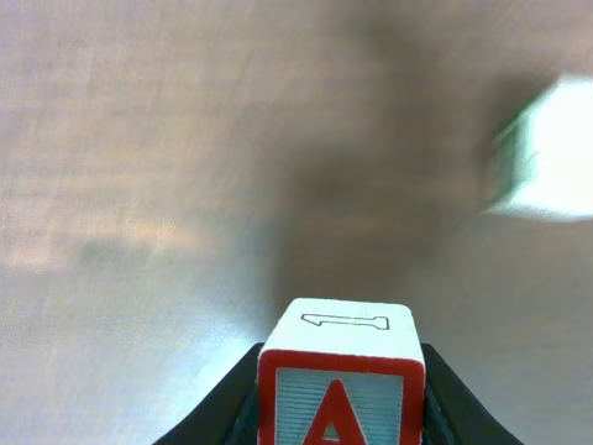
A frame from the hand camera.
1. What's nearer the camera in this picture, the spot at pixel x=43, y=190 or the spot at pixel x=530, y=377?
The nearer one is the spot at pixel x=530, y=377.
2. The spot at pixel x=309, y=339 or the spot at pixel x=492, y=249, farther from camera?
The spot at pixel x=492, y=249 sits farther back.
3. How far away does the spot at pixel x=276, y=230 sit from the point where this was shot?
Approximately 14.9 cm.
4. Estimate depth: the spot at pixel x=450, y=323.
It's 13.8 cm away.
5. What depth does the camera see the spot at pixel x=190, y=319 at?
I'd say 15.0 cm.
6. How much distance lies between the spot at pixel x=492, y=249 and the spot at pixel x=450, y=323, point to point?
About 3.1 cm.
